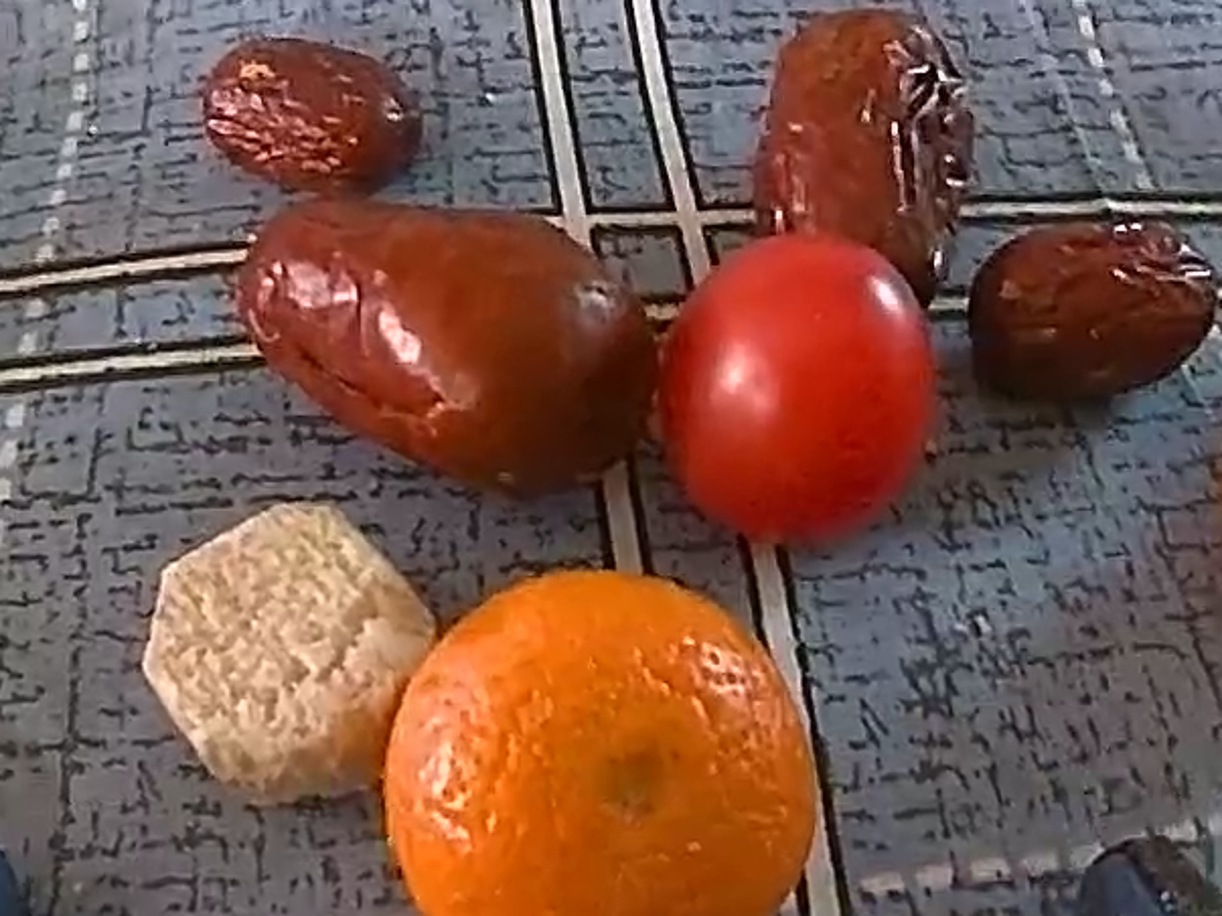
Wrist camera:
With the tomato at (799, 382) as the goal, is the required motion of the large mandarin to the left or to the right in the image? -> right
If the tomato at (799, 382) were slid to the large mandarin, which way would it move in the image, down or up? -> down
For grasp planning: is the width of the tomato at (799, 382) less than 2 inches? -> yes
